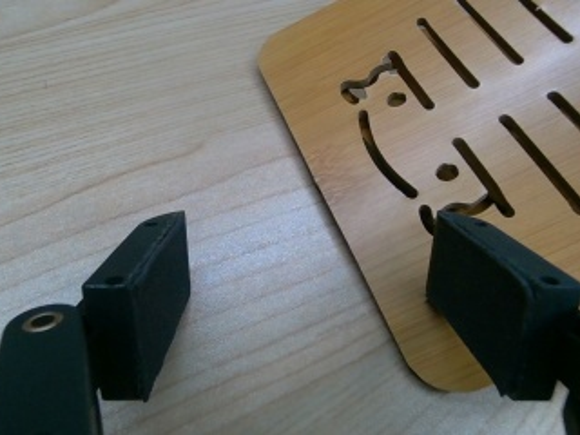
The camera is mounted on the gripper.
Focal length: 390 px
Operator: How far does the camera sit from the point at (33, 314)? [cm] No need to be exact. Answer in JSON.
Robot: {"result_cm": 6}
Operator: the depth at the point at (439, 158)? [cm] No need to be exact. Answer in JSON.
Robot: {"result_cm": 13}
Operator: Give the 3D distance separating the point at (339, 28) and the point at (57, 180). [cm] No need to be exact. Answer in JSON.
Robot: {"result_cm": 12}
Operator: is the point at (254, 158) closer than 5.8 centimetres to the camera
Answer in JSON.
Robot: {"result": false}
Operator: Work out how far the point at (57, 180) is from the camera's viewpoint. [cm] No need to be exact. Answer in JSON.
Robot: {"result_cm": 12}
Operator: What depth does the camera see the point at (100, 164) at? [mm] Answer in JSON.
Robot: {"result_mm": 122}
